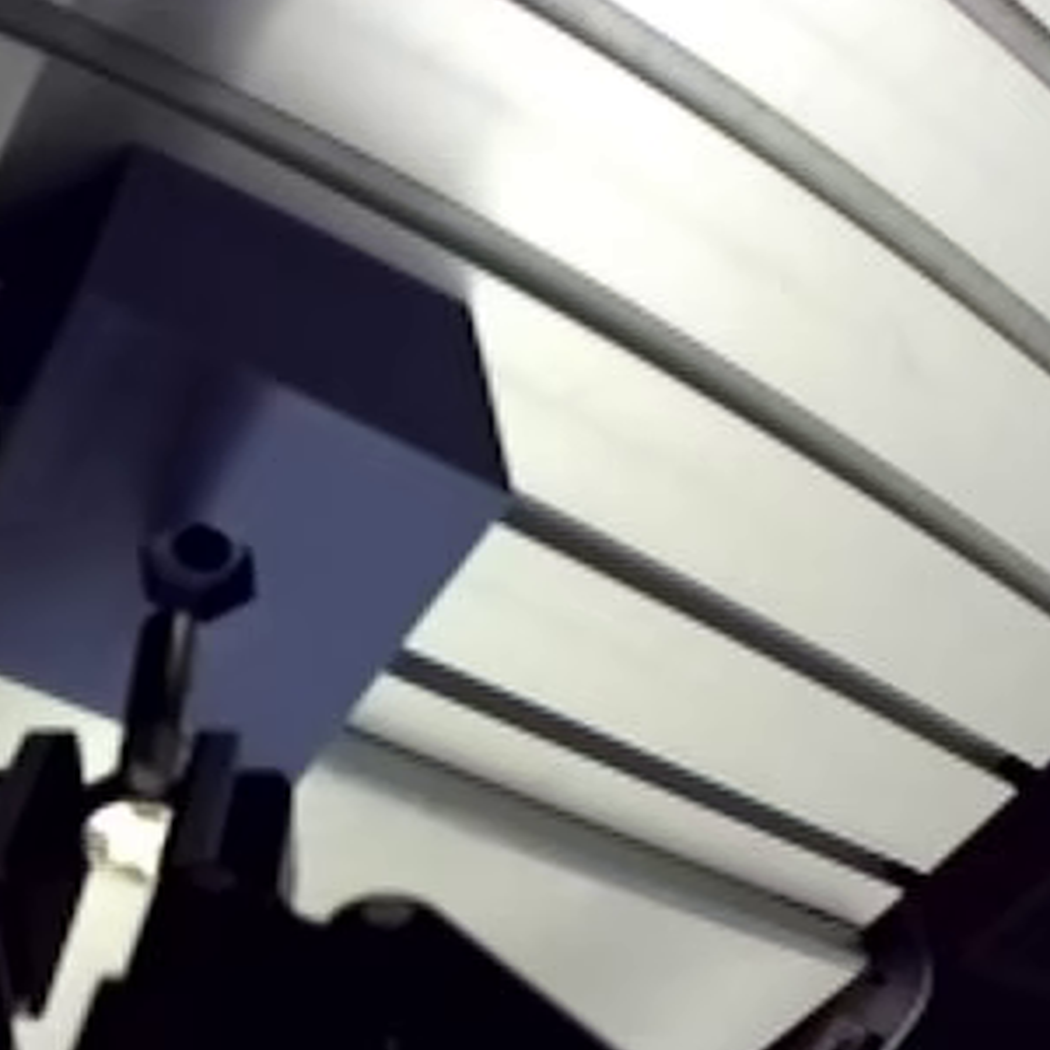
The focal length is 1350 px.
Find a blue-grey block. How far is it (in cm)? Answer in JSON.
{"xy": [229, 376], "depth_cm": 19.4}
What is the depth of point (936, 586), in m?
0.312
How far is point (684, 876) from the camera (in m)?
0.372
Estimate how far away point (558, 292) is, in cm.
26.8
